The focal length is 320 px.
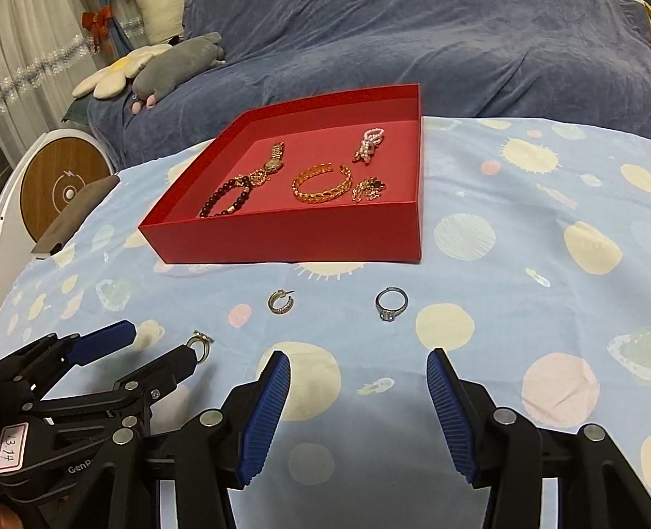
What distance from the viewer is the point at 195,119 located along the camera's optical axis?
0.91 metres

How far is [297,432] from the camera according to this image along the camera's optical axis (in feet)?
0.51

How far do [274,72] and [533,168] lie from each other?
0.82 meters

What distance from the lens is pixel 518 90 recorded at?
593 mm

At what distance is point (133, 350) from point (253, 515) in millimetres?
165

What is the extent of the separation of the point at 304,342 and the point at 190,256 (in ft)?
0.46

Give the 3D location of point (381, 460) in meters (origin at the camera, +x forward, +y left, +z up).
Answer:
(0.133, -0.026, -0.096)

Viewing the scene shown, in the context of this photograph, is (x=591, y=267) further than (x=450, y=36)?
No

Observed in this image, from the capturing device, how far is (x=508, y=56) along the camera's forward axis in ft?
1.91

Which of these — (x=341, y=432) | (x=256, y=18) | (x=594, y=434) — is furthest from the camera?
(x=256, y=18)

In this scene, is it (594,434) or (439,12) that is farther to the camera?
(439,12)

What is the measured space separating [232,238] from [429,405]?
6.91 inches

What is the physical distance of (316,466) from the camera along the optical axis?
0.14 m

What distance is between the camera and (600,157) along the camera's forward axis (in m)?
0.24

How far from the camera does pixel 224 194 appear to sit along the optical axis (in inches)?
13.58

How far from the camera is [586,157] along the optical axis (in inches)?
9.68

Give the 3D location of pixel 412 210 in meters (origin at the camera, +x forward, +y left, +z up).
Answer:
(0.176, -0.049, 0.031)

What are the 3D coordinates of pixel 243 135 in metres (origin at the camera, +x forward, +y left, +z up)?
(0.404, 0.116, 0.176)

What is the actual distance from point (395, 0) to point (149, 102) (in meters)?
0.97

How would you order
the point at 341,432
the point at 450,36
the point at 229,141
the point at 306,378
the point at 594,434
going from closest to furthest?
the point at 594,434 < the point at 341,432 < the point at 306,378 < the point at 229,141 < the point at 450,36

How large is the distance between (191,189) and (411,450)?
0.32m

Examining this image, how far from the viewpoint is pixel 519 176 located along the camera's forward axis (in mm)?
233

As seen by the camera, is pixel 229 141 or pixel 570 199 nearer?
pixel 570 199
